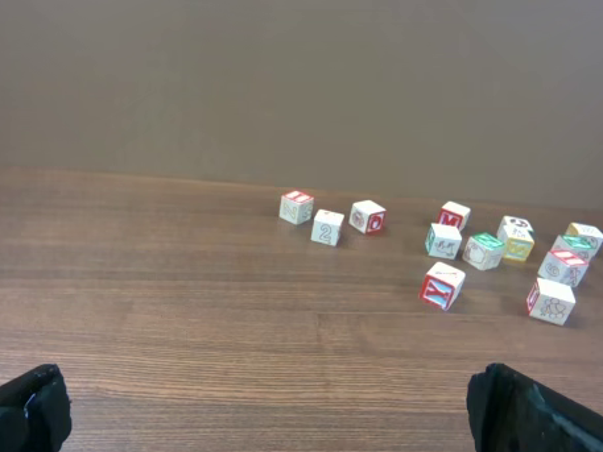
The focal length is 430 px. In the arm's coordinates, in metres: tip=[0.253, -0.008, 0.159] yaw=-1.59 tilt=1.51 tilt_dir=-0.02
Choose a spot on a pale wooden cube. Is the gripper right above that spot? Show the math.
Pale wooden cube: at (552, 301)
Spot straight below the gripper: below the image
Gap right in the image ≈ 0.276 m
Gap up in the image ≈ 0.252 m
Image right, in the arm's axes = (cos(yaw), sin(yaw)) = (cos(-1.59), sin(-1.59)) = (-0.019, -1.000)
Image up, in the arm's axes = (-sin(yaw), cos(yaw)) = (1.000, -0.019)
Move = gap right × image right + gap up × image up = 0.276 × (-0.019, -1.000) + 0.252 × (1.000, -0.019) = (0.247, -0.281) m
New position = tip + move = (0.253, -0.008) + (0.247, -0.281) = (0.500, -0.289) m
Length of the move = √(0.247² + (-0.281)²) = 0.374 m
Lined up (within 0.02 m)? 0.374 ≥ 0.02, so no
